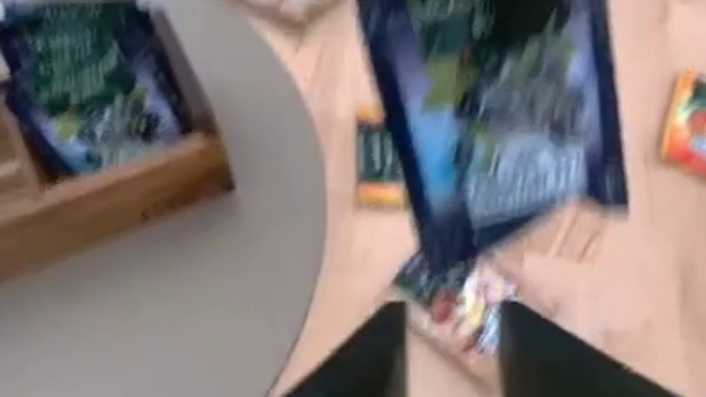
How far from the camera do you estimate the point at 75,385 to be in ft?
0.891

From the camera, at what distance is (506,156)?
141 mm

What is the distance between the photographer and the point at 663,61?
381 mm

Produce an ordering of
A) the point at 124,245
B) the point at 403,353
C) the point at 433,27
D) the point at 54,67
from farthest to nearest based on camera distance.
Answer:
the point at 124,245
the point at 54,67
the point at 433,27
the point at 403,353

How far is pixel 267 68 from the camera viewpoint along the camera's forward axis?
1.173 ft

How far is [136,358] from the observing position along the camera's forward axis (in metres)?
0.279

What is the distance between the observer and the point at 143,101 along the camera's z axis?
273mm

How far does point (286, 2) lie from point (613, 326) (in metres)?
0.274

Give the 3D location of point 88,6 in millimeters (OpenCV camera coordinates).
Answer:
(-118, -86, 275)

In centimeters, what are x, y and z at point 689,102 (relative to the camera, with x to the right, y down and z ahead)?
(21.9, -6.3, 36.1)

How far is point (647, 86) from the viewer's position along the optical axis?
371 millimetres

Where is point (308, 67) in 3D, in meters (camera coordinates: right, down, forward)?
(-0.026, -0.079, 0.361)

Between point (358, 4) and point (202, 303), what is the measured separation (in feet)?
0.668

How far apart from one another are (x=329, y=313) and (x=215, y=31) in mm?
191

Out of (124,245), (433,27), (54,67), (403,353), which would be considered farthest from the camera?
(124,245)

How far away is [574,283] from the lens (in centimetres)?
30.7

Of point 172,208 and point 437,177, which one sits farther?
point 172,208

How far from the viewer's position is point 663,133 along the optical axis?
35.5 centimetres

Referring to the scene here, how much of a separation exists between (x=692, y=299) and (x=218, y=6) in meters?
0.333

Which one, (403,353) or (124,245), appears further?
(124,245)

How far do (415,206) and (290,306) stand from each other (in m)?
0.168

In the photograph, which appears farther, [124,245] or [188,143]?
[124,245]

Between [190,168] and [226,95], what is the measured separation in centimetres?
7.8
